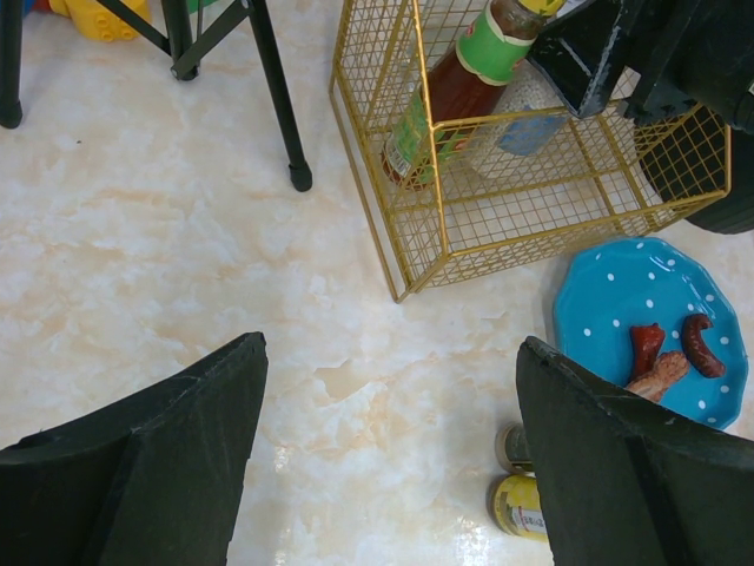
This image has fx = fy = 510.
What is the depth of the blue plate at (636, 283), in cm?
49.0
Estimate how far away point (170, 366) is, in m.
0.372
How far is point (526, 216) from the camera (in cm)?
49.0
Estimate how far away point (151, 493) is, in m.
0.078
